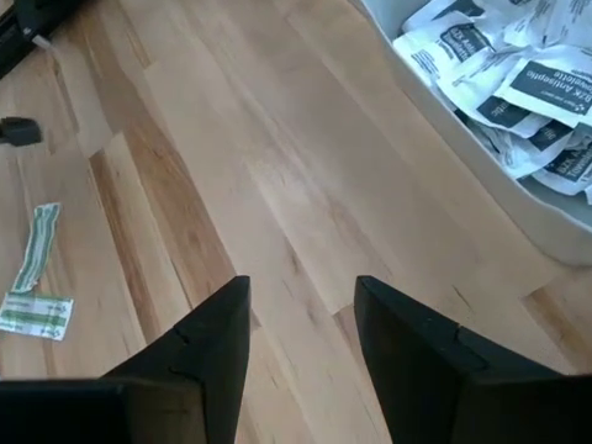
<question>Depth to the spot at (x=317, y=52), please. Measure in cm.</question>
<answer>The depth is 31.2 cm.</answer>
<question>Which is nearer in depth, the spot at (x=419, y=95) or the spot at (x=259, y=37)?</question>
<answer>The spot at (x=419, y=95) is nearer.</answer>
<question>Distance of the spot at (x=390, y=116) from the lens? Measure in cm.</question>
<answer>Close to 27.3 cm.</answer>
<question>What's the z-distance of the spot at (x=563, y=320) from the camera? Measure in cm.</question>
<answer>Somewhere near 20.6 cm.</answer>
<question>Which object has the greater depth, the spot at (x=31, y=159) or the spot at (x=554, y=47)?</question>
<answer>It would be the spot at (x=31, y=159).</answer>
